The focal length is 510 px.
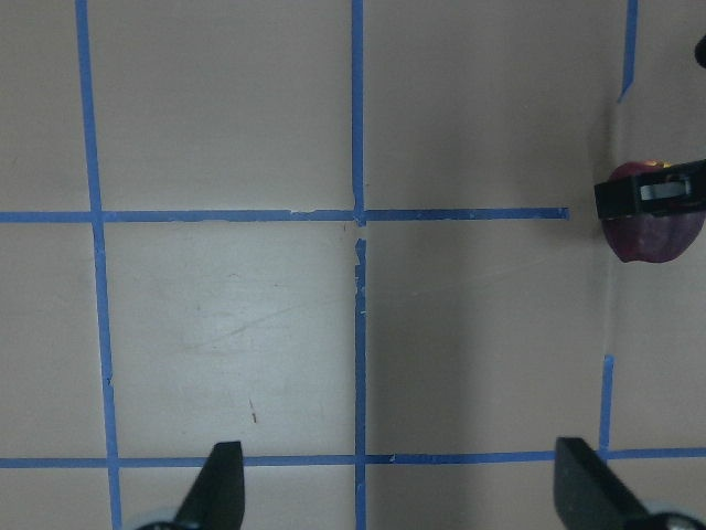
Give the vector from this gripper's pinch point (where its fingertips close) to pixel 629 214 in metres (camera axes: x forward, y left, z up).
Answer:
(0.207, -0.184, 0.095)

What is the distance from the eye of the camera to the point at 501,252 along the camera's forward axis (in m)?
0.476

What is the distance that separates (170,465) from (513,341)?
35.3 centimetres

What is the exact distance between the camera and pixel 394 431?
0.498 metres

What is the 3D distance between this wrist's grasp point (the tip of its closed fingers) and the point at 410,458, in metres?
0.368

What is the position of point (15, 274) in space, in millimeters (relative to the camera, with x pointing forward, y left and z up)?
(469, 313, -7)

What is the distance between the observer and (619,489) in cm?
11.5

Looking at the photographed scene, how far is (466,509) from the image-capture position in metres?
0.510

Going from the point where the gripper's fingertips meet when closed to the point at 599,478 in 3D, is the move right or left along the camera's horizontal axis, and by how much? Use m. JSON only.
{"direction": "right", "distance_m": 0.045}

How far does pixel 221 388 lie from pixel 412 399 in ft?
0.601

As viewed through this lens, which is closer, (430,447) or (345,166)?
(345,166)

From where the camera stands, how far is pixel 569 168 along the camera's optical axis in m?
0.466

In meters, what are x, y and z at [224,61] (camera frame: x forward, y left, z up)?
(0.448, 0.115, 0.180)

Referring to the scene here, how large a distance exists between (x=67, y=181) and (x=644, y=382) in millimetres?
572

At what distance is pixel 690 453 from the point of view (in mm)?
507

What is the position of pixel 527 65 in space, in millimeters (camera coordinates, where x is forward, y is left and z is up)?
(454, -152, 179)

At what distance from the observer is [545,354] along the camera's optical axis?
0.490m

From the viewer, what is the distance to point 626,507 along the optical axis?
0.360 ft

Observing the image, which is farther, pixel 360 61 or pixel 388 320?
pixel 388 320

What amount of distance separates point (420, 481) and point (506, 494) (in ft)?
0.286

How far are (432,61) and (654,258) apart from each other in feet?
0.829

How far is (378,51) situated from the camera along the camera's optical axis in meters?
0.450

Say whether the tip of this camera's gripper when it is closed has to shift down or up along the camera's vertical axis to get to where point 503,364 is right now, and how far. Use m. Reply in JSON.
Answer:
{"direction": "down", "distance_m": 0.036}

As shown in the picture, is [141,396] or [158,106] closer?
[158,106]

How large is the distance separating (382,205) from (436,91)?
0.367ft
